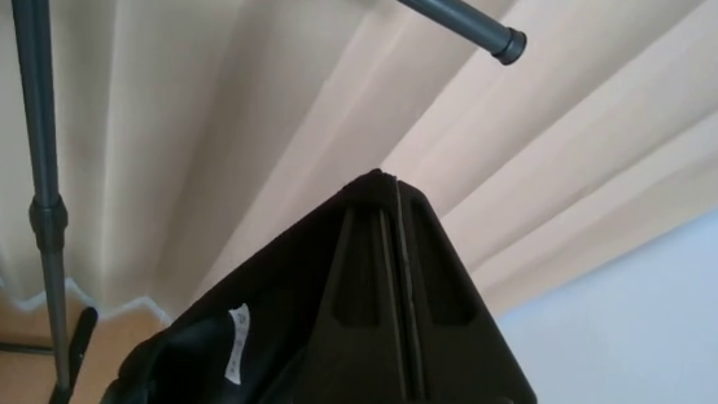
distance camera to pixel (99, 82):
53.6 cm
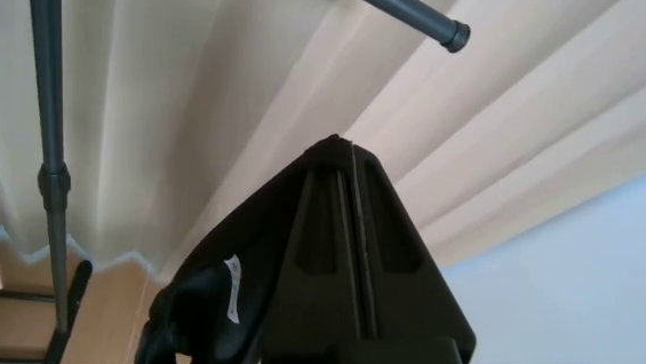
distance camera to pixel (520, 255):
98.1 cm
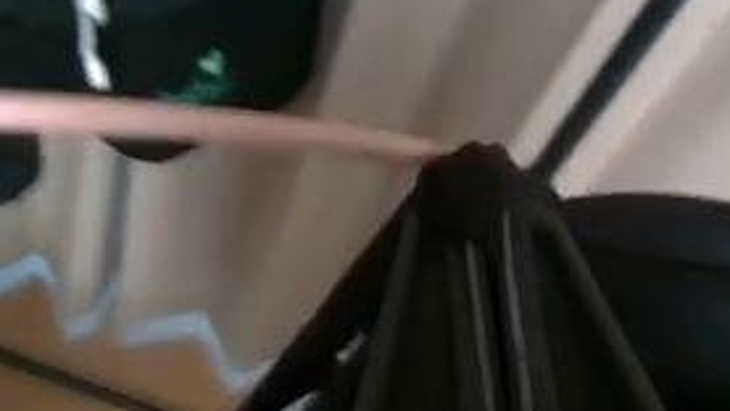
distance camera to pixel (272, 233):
104.1 cm
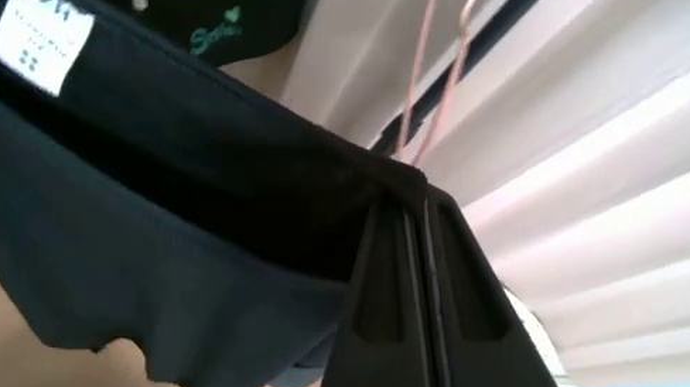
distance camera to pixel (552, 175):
76.9 cm
